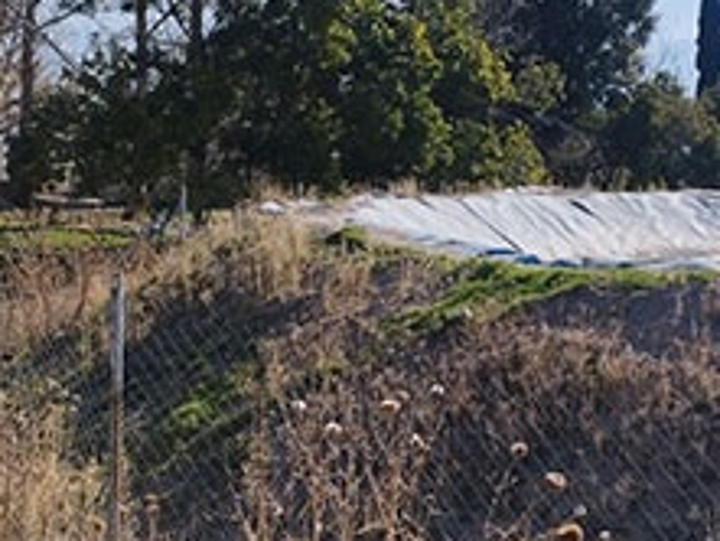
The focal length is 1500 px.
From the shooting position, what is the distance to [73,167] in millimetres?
16217

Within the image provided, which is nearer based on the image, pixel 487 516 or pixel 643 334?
pixel 487 516

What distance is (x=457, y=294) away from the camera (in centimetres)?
640

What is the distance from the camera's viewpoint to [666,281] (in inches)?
230

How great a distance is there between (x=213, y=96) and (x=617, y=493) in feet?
35.9

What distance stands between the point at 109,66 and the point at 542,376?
37.7 feet

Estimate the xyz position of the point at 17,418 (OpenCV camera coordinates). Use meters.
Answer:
(-1.23, 0.54, 5.65)

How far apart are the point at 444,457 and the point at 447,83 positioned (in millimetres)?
10982

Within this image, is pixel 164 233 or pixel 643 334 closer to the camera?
pixel 643 334

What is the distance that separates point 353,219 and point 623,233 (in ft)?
11.1

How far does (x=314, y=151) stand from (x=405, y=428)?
31.7 feet

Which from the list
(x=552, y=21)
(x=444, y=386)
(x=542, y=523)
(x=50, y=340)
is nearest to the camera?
(x=542, y=523)

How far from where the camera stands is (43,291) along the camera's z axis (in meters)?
8.18

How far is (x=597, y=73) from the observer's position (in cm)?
2153

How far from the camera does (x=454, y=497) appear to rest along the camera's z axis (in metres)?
4.68

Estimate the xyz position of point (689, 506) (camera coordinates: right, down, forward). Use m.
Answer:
(0.95, 0.69, 4.27)

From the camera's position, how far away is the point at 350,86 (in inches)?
572

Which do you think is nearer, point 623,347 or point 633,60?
point 623,347

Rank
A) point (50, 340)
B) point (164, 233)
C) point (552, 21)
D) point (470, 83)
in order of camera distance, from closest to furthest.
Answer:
point (50, 340) < point (164, 233) < point (470, 83) < point (552, 21)

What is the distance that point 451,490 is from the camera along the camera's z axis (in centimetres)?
471

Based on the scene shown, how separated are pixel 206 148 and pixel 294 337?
9.17 m

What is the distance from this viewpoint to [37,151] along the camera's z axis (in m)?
16.2

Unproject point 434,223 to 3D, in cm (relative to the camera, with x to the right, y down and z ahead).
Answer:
(49, -30, 969)
